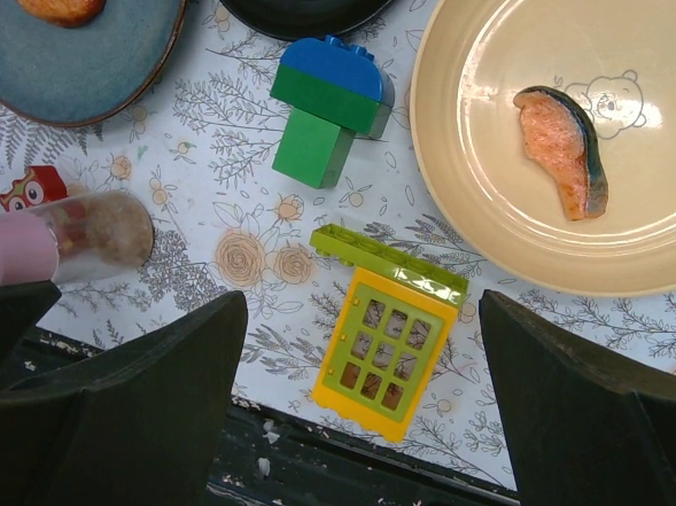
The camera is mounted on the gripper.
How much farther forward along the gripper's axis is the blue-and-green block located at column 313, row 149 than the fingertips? 0.125 m
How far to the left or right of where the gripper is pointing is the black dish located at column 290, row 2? Left 0.045 m
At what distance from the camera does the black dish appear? 0.266 m
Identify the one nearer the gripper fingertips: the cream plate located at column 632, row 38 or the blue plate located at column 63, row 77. The cream plate
